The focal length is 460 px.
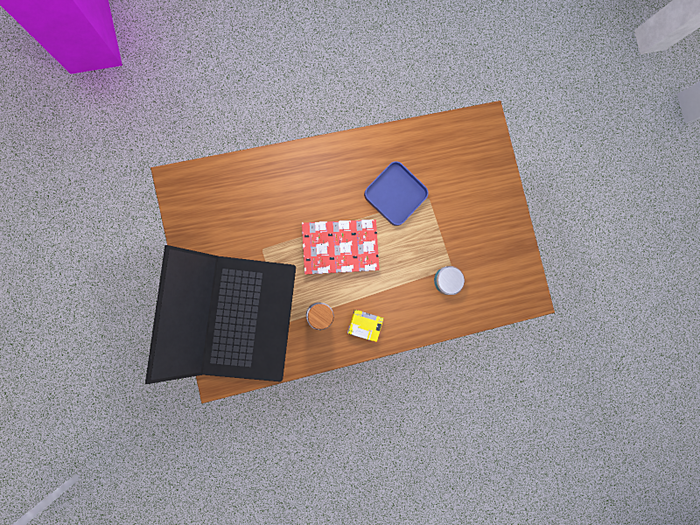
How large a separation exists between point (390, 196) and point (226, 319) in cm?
59.3

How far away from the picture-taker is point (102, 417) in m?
1.92

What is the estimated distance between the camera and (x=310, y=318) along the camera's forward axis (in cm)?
120.4

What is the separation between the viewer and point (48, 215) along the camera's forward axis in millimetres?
1956

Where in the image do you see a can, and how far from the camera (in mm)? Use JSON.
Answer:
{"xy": [449, 280], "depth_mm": 1348}

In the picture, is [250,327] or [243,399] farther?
[243,399]

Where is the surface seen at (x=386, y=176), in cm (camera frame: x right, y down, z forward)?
(10.8, -25.7, 138.3)

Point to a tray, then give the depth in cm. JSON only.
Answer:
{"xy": [395, 193], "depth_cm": 138.2}

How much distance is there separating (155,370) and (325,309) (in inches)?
17.18

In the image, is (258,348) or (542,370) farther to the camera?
(542,370)

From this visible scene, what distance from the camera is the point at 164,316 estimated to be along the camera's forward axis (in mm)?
1120

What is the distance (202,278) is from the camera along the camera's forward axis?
124.4 cm

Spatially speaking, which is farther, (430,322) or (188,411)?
(188,411)

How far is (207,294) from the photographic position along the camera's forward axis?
1.27 m

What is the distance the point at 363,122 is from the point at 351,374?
1.15 m

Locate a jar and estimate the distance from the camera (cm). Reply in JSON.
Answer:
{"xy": [319, 316], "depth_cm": 120.7}

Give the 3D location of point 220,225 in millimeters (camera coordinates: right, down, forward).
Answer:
(-370, -106, 1322)

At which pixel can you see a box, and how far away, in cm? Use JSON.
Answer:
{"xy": [365, 325], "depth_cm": 131.7}

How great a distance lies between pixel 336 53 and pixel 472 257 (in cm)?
128.6

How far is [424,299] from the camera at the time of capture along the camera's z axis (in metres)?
1.37

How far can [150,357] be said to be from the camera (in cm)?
109.2
